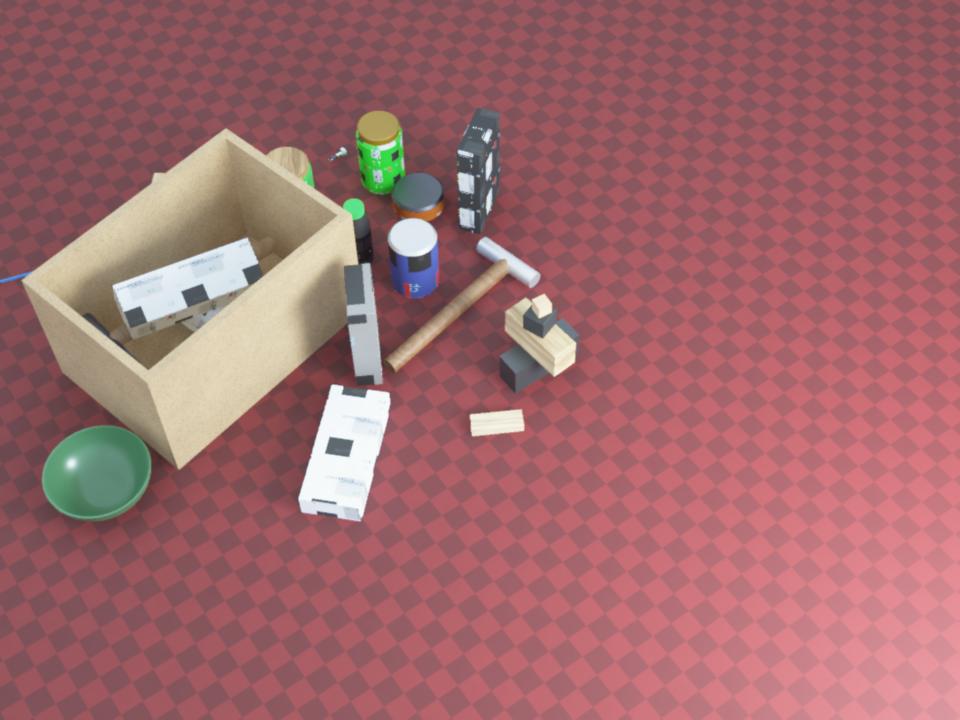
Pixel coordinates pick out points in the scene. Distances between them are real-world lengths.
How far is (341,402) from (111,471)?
0.340 metres

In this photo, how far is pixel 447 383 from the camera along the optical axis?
205.7cm

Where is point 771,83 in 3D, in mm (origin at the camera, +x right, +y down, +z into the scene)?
(508, -482, 2417)

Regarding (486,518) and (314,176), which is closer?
(486,518)

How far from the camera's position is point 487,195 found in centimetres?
219.8

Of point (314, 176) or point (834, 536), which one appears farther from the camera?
point (314, 176)

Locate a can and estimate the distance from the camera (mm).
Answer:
[413,258], 2066 mm

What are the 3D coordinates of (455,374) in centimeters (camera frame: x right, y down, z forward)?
(-3.7, 2.2, 206.7)

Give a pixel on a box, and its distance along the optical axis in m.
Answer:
(345, 453), 1.944 m

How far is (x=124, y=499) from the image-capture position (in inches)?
76.46

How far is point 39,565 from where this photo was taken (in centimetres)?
188.9

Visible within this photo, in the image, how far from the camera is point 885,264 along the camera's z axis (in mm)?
2182

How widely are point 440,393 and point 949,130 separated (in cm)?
100.6

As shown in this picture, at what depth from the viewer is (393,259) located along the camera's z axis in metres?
2.090

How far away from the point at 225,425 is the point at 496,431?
393 millimetres

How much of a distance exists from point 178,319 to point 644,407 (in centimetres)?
68.9

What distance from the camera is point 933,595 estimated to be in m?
1.853

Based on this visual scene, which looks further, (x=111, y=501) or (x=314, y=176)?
(x=314, y=176)

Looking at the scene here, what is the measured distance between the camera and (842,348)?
2088 mm
